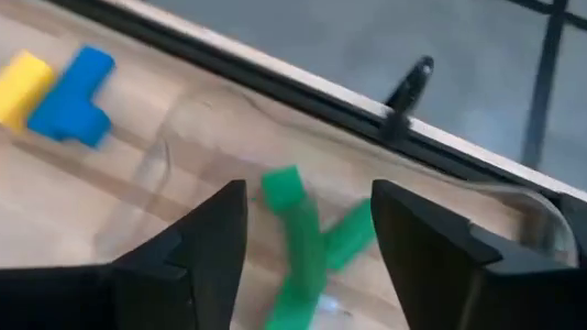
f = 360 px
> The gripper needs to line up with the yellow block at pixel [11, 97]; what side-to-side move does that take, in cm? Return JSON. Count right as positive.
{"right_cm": -23.7}
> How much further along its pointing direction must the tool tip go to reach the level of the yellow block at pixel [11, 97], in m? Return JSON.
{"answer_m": 0.192}
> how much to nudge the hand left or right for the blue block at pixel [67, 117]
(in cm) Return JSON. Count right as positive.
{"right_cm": -18.8}
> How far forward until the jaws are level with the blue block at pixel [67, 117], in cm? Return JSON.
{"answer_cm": 18.4}
